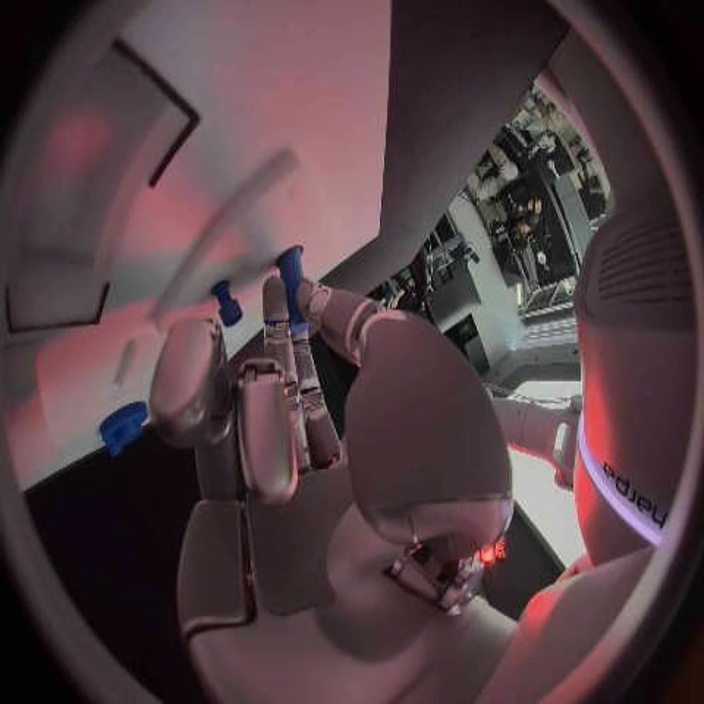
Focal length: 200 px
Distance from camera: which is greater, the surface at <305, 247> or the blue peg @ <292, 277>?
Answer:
the surface at <305, 247>
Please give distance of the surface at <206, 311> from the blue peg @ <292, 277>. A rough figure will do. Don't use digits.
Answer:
six centimetres
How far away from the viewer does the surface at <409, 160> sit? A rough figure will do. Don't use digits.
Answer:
twelve centimetres
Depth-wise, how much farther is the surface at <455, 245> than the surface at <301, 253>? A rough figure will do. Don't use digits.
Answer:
one hundred sixteen centimetres
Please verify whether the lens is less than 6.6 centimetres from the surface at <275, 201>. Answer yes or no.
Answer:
no
